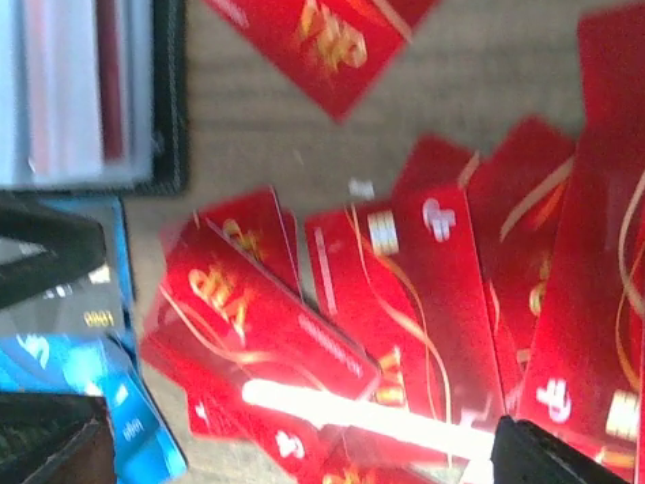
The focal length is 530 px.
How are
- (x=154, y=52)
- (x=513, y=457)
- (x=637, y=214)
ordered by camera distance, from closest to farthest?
(x=513, y=457) < (x=637, y=214) < (x=154, y=52)

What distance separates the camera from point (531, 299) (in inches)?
6.10

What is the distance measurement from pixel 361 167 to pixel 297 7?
60 mm

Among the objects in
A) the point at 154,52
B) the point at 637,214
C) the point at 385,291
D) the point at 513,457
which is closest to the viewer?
the point at 513,457

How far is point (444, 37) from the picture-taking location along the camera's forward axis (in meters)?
0.16

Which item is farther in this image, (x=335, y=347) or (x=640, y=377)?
(x=335, y=347)

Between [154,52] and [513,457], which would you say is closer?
[513,457]

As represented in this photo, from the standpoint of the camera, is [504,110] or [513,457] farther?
[504,110]

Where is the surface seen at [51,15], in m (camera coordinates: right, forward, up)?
(-0.105, 0.201, 0.088)

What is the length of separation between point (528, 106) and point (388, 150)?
42 millimetres

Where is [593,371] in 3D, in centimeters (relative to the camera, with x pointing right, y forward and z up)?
(7.5, 14.9, -3.6)

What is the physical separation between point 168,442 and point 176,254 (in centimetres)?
7.8

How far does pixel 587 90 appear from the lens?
0.490 ft

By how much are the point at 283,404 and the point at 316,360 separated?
0.02 meters

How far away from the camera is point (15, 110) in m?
0.22

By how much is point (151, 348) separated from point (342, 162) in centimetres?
10.8

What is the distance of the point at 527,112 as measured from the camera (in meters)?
0.15

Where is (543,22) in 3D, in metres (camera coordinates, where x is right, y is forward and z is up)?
(0.062, 0.153, 0.061)

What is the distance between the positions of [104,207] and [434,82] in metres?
0.14

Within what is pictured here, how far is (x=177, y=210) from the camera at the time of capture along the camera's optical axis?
20.4cm

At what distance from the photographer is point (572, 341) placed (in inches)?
5.93

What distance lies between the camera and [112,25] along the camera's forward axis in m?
0.19

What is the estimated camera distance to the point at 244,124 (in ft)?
0.63
